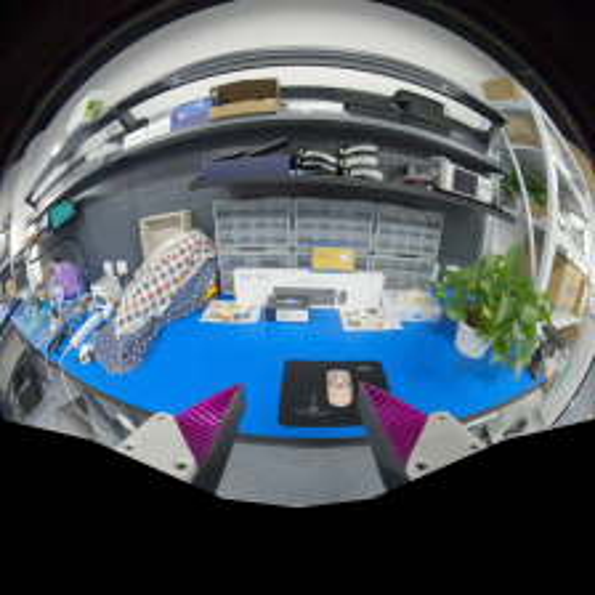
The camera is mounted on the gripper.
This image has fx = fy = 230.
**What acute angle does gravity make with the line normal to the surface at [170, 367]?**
around 0 degrees

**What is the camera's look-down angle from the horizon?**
around 27 degrees

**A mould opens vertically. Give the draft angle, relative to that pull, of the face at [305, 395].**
around 90 degrees

